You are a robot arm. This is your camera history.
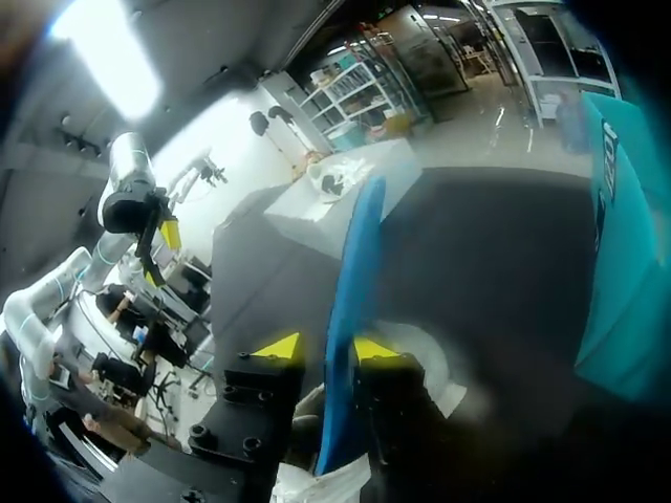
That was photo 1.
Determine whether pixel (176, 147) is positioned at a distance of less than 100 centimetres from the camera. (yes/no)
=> no
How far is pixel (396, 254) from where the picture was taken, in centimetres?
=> 34.0
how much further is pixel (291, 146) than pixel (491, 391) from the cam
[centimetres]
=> 424.8
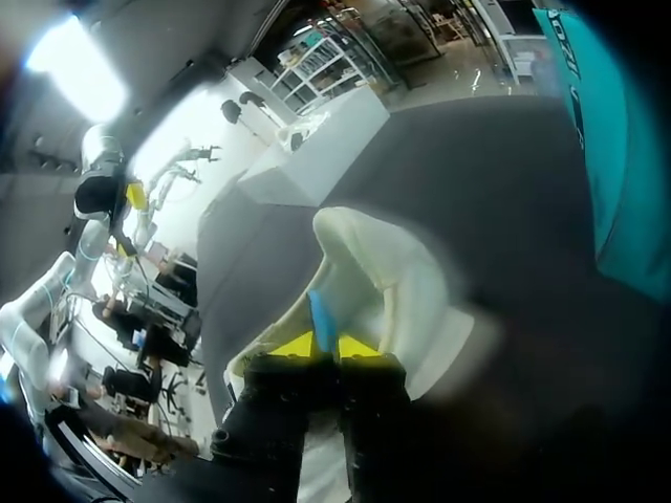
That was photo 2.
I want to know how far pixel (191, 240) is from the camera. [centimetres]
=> 384.9
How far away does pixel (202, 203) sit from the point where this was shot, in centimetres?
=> 380.6
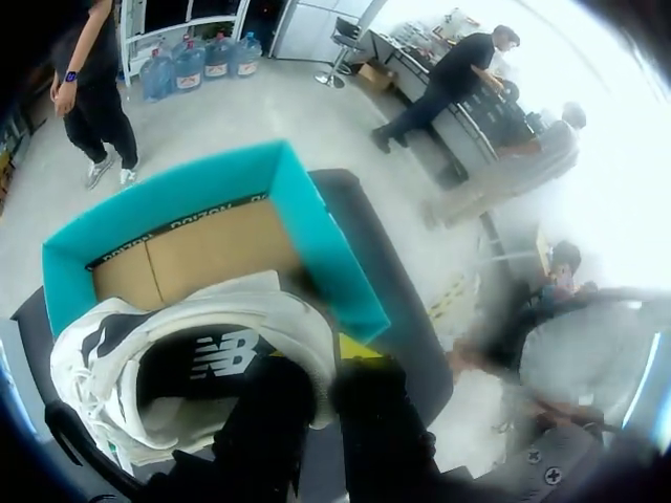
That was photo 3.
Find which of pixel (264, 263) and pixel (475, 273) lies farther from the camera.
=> pixel (475, 273)
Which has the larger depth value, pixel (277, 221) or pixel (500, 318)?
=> pixel (500, 318)
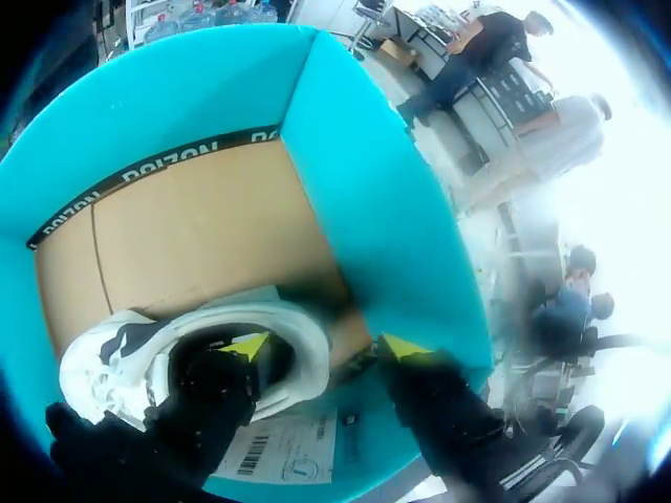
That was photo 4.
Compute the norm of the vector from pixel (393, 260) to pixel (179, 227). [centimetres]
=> 20.1
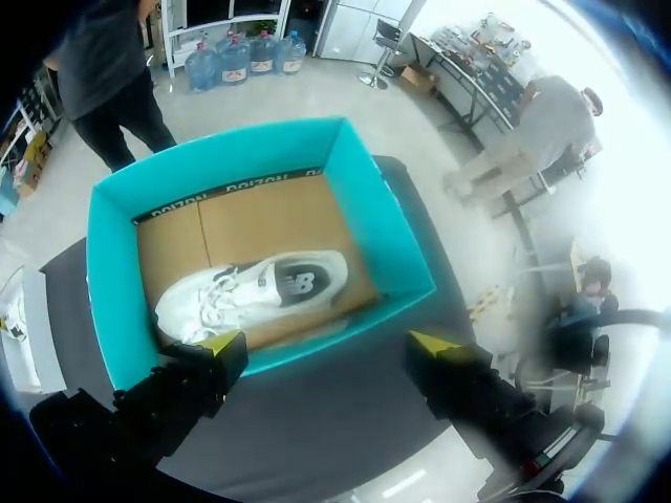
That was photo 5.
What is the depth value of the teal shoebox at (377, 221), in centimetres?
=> 32.1
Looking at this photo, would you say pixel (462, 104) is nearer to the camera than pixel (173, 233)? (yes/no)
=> no
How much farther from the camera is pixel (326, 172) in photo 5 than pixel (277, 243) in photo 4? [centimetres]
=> 19.8
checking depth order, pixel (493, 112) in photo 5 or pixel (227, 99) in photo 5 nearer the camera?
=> pixel (227, 99) in photo 5
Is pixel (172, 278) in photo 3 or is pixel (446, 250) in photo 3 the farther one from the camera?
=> pixel (446, 250) in photo 3
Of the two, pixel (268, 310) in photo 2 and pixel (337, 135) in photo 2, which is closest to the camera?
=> pixel (268, 310) in photo 2
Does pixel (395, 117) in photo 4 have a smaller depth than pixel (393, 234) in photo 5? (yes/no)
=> yes
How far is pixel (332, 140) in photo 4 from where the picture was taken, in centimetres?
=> 16.6
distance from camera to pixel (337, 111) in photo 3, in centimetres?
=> 181.3
